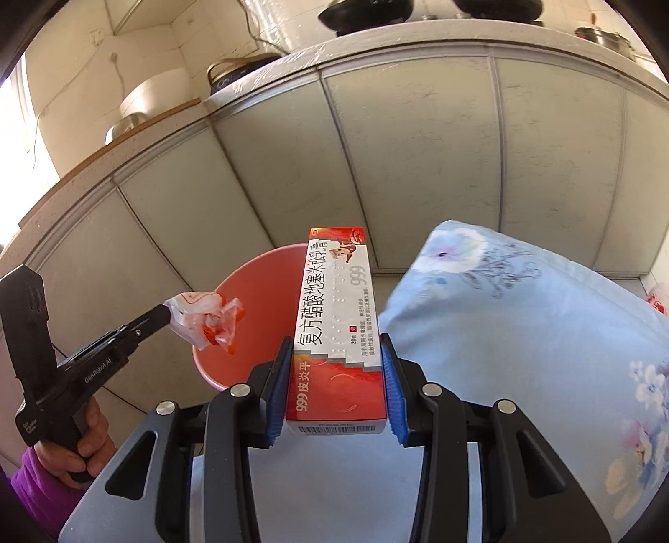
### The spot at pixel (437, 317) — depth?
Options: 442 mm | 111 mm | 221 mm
221 mm

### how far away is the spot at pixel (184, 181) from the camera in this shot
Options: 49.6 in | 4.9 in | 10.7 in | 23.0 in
23.0 in

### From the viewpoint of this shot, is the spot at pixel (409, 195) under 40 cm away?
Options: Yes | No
No

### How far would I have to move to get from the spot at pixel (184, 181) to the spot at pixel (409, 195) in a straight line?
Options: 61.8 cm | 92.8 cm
61.8 cm

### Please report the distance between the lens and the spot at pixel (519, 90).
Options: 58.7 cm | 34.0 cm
34.0 cm

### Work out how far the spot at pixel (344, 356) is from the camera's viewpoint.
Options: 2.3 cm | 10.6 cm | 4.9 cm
10.6 cm

